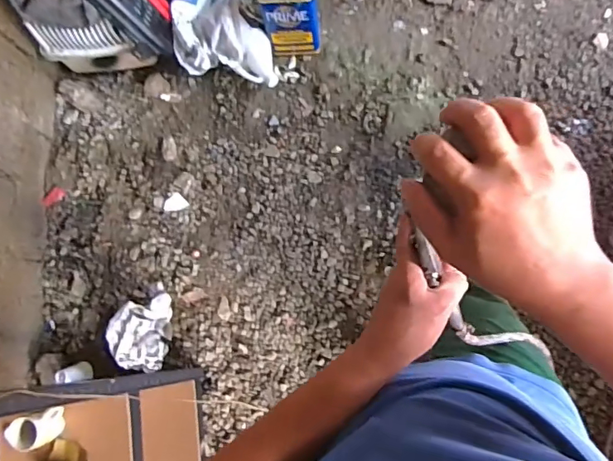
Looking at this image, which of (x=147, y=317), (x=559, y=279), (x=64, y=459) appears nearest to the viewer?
(x=559, y=279)

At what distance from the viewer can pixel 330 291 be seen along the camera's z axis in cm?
152.4

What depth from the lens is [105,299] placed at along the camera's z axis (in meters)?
1.631

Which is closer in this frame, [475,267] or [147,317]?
[475,267]

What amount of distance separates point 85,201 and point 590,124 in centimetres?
167.7

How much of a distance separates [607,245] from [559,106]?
460 millimetres

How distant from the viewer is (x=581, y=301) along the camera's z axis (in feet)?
0.980

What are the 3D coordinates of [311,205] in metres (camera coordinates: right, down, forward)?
(0.018, -0.079, 1.592)

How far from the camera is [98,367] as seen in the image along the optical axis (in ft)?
5.456

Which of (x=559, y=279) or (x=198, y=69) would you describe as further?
(x=198, y=69)

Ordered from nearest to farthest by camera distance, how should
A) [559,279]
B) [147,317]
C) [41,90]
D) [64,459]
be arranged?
[559,279]
[64,459]
[147,317]
[41,90]

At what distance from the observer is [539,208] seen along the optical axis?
30.2 cm

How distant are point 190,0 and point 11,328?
4.058ft

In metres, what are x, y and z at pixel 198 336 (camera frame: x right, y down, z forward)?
(-0.356, 0.352, 1.557)

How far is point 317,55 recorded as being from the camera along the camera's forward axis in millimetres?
1693

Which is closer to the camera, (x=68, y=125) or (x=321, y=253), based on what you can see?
(x=321, y=253)

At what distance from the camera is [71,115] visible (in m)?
1.755

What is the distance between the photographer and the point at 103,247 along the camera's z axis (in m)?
1.658

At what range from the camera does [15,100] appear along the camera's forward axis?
1574 mm

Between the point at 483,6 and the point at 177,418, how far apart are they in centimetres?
160.3

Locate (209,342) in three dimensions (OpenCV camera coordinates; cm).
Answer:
(-31.7, 37.3, 155.0)

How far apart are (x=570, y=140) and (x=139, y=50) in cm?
139.1

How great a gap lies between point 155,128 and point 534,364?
1.484 m
